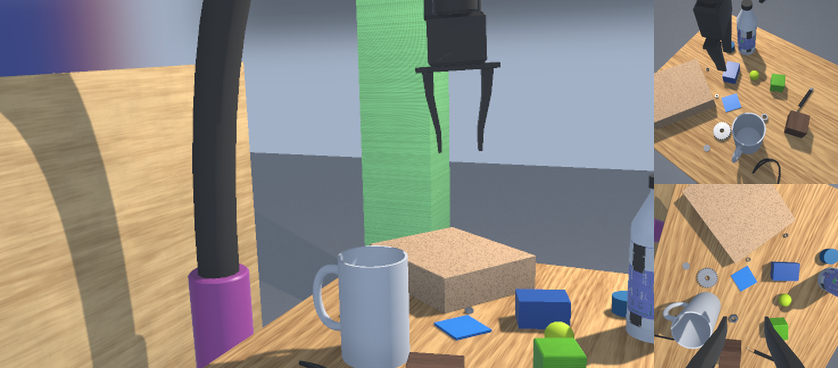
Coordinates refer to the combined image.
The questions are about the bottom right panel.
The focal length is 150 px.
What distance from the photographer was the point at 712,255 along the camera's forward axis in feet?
1.171

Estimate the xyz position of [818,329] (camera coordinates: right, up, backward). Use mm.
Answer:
(195, -145, -405)

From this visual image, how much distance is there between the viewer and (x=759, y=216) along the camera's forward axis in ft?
0.975

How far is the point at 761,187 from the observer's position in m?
0.286

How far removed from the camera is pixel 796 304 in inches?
15.32

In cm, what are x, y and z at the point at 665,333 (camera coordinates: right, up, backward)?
(-21.8, -15.6, -39.4)

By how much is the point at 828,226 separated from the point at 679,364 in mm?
536

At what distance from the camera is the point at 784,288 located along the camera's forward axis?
37.9 cm

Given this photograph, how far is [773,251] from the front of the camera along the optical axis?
14.17 inches

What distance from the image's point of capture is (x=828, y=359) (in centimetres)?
42.5

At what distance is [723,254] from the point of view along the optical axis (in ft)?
1.172

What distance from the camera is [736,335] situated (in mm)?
401

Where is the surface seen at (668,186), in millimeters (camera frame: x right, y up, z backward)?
(-412, 476, -759)
